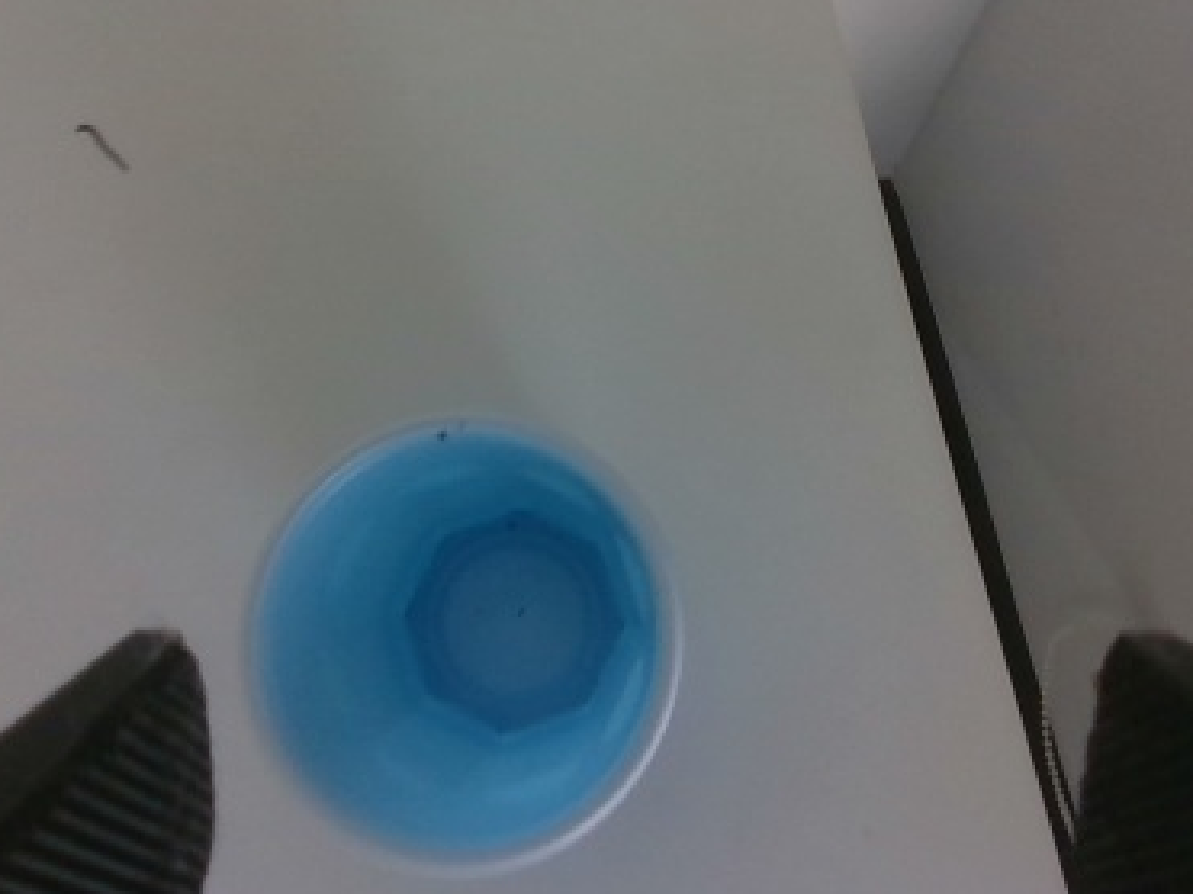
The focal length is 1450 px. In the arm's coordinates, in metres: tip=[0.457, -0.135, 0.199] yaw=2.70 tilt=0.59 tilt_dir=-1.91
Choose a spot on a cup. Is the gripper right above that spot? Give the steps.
Cup: at (467, 644)
Where the gripper would land: (667, 725)
Error right in the picture: about -0.042 m
Error up in the picture: about 0.017 m
Picture right, in the arm's axes = (cos(yaw), sin(yaw)) = (cos(2.70), sin(2.70)) = (-0.904, 0.427)
Picture up, in the arm's axes = (-sin(yaw), cos(yaw)) = (-0.427, -0.904)
Move = error right * picture right + error up * picture up = -0.042 * (-0.904, 0.427) + 0.017 * (-0.427, -0.904) = (0.031, -0.033) m
Goal = tip + move = (0.457, -0.135) + (0.031, -0.033) = (0.488, -0.168) m
Length of the move = sqrt(0.031^2 + (-0.033)^2) = 0.045 m
Lined up (within 0.02 m)? 0.045 >= 0.02, so no
